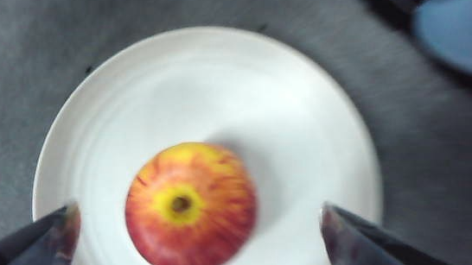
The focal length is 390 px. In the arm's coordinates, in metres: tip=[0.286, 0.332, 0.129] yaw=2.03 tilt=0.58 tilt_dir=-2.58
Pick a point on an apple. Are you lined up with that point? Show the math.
Apple: at (190, 212)
Spot straight below the gripper: (207, 214)
Gap right in the image ~ -0.008 m
Gap up in the image ~ 0.000 m
Image right, in the arm's axes = (cos(yaw), sin(yaw)) = (cos(2.03), sin(2.03)) = (-0.443, 0.896)
Image up, in the arm's axes = (-sin(yaw), cos(yaw)) = (-0.896, -0.443)
Move = gap right * image right + gap up * image up = -0.008 * (-0.443, 0.896) + 0.000 * (-0.896, -0.443) = (0.004, -0.007) m
New position = tip + move = (0.286, 0.332) + (0.004, -0.007) = (0.290, 0.325) m
Length of the move = sqrt(0.004**2 + (-0.007)**2) = 0.008 m
Lined up (within 0.02 m)? 0.008 < 0.02, so yes
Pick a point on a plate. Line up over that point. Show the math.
Plate: at (236, 89)
Spot straight below the gripper: (207, 214)
Gap right in the image ~ 0.015 m
Gap up in the image ~ 0.080 m
Image right, in the arm's axes = (cos(yaw), sin(yaw)) = (cos(2.03), sin(2.03)) = (-0.443, 0.896)
Image up, in the arm's axes = (-sin(yaw), cos(yaw)) = (-0.896, -0.443)
Move = gap right * image right + gap up * image up = 0.015 * (-0.443, 0.896) + 0.080 * (-0.896, -0.443) = (-0.078, -0.022) m
New position = tip + move = (0.286, 0.332) + (-0.078, -0.022) = (0.208, 0.310) m
Length of the move = sqrt((-0.078)**2 + (-0.022)**2) = 0.081 m
Already lined up (within 0.02 m)? 0.081 >= 0.02, so no
